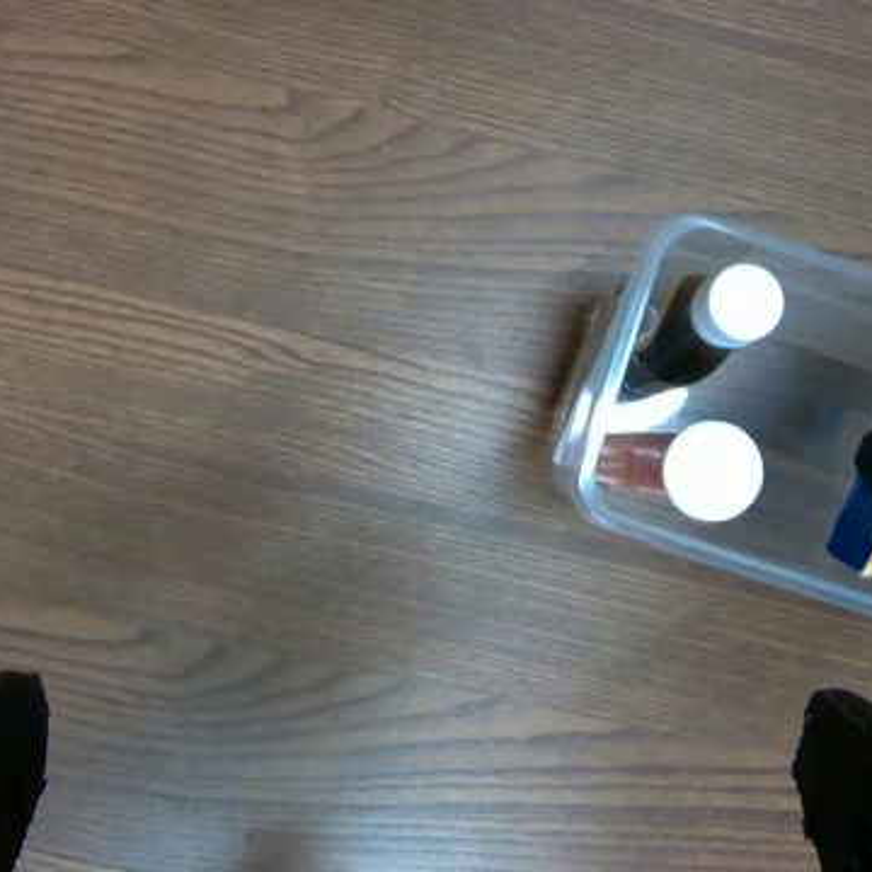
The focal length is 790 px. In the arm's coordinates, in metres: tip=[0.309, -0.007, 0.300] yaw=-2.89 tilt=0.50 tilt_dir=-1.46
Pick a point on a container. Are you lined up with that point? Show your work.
Container: pixel (795, 388)
Spot straight below the gripper: (368, 526)
Offset right in the picture ≈ 0.226 m
Offset up in the picture ≈ 0.074 m
Picture right, in the arm's axes = (cos(yaw), sin(yaw)) = (cos(-2.89), sin(-2.89)) = (-0.969, -0.249)
Picture up, in the arm's axes = (-sin(yaw), cos(yaw)) = (0.249, -0.969)
Move = offset right * picture right + offset up * picture up = 0.226 * (-0.969, -0.249) + 0.074 * (0.249, -0.969) = (-0.201, -0.128) m
Target = tip + move = (0.309, -0.007) + (-0.201, -0.128) = (0.108, -0.135) m
Distance to move = sqrt((-0.201)^2 + (-0.128)^2) = 0.238 m
Lined up (within 0.02 m)? 0.238 >= 0.02, so no
